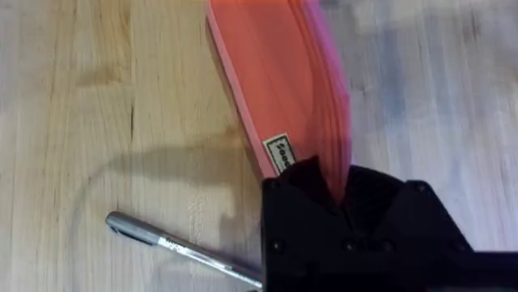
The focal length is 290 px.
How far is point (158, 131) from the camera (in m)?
0.255
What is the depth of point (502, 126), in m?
0.288
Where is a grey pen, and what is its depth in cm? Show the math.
Position in the image: (126, 225)
Opposite edges: (106, 217), (257, 278)
Size in the image = √((257 − 106)² + (278 − 217)²) = 163 px
Actual size ≈ 13.0 cm
Distance = focal length × actual size ÷ size in the image = 290 × 13.0 ÷ 163 = 23.1 cm
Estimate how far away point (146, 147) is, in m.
0.252
